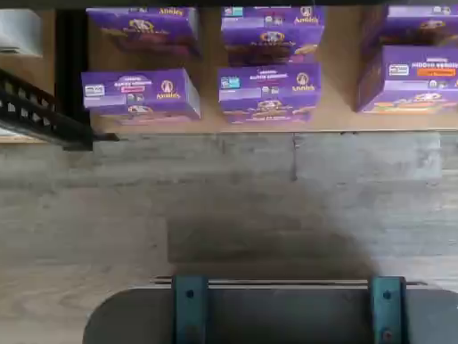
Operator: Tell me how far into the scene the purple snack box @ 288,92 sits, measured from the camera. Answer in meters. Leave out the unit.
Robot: 0.717
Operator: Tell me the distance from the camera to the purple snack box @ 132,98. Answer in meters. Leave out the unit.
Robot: 0.722
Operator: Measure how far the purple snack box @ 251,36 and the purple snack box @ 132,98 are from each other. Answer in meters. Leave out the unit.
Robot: 0.186
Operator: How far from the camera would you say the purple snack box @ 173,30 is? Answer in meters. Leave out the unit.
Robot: 0.784
